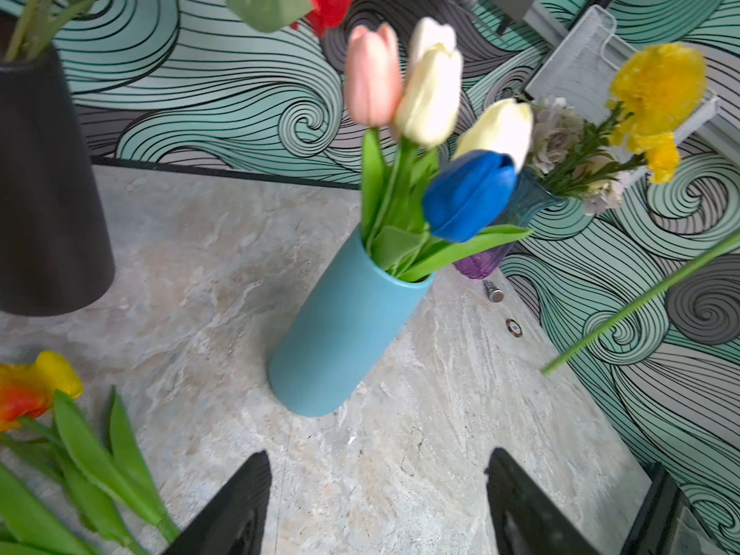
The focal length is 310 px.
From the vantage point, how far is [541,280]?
75.7 centimetres

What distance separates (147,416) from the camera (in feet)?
0.969

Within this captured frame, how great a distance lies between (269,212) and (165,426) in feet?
1.060

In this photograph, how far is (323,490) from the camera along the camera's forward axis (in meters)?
0.322

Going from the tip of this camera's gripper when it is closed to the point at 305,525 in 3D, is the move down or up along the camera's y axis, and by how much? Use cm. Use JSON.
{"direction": "down", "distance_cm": 17.3}

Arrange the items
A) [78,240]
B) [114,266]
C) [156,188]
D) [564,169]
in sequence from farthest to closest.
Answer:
1. [564,169]
2. [156,188]
3. [114,266]
4. [78,240]

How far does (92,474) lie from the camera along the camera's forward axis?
23.7 centimetres

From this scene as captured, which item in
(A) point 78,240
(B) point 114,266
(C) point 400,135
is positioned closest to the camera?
(C) point 400,135

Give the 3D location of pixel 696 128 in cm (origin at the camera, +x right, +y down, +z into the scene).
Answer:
(53.7, -22.8, 49.9)

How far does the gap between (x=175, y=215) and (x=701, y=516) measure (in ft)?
3.405

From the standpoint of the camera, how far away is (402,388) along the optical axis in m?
0.437

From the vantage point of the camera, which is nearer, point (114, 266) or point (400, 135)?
point (400, 135)

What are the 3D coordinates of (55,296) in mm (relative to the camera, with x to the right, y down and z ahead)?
(-287, 17, 293)

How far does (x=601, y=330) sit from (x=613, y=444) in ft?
0.764

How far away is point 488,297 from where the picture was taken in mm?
669

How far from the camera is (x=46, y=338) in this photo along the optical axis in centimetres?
29.7

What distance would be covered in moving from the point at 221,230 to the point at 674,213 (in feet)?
2.586

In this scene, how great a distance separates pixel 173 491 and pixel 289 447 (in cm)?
10.4

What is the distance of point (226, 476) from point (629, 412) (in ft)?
2.541

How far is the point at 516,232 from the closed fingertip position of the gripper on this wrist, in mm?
142

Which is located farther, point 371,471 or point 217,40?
point 217,40

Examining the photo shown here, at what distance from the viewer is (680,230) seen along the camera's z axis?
55.7cm

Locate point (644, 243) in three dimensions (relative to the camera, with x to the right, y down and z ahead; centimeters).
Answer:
(54.2, -6.2, 59.8)

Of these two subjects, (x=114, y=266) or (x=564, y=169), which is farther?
(x=564, y=169)

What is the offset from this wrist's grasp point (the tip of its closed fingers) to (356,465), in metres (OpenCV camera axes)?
(-0.018, 0.148, 0.257)

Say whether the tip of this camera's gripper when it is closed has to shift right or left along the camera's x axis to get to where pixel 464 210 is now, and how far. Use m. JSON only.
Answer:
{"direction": "right", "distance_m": 0.038}

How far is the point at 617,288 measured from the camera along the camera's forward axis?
63.9 centimetres
